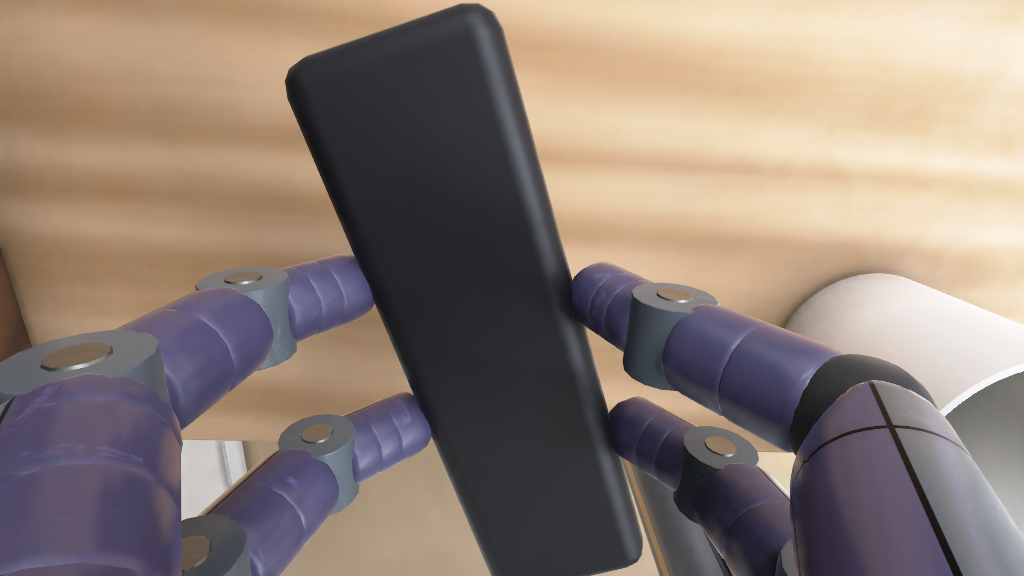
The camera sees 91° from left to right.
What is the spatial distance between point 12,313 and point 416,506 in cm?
172.5

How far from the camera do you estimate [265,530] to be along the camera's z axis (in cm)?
10.7

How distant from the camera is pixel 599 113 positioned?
226 millimetres

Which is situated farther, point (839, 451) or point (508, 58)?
point (508, 58)

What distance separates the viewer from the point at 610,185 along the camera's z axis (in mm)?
238

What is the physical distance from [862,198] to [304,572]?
220.4 cm

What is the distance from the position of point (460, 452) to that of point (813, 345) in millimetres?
100

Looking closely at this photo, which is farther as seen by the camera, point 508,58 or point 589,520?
point 589,520

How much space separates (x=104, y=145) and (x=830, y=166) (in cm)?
33.4

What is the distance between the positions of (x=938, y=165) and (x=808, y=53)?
0.282 feet

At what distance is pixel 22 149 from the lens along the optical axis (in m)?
0.228

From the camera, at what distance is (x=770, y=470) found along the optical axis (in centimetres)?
176.2

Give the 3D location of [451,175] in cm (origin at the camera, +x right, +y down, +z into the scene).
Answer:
(-1.5, -2.7, 12.3)

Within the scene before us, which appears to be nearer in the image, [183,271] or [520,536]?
[520,536]

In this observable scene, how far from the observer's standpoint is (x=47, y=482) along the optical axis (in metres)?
0.052

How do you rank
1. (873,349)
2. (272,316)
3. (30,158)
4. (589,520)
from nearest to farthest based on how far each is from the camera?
(272,316) → (589,520) → (873,349) → (30,158)

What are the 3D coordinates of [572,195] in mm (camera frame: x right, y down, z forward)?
(29, -44, 239)

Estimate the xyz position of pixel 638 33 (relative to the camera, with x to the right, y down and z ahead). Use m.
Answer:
(0.054, -0.109, 0.215)

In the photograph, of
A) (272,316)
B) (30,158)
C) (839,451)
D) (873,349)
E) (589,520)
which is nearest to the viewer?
(839,451)

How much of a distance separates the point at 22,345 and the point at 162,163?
12.5 cm

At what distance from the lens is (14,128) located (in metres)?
0.225

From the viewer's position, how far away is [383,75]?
0.377 feet

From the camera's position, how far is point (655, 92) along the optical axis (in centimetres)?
22.4
